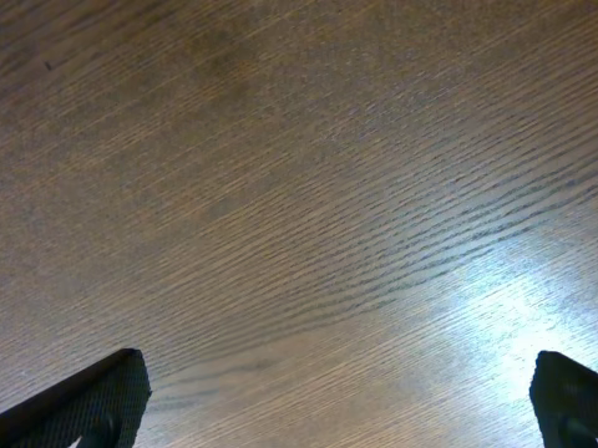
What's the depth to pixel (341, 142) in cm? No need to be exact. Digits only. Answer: 19
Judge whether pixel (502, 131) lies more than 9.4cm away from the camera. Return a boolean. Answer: True
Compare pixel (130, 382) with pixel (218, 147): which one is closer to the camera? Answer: pixel (130, 382)
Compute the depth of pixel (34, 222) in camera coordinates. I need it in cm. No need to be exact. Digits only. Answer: 20
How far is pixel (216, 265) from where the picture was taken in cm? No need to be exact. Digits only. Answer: 21
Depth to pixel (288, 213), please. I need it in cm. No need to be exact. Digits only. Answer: 20
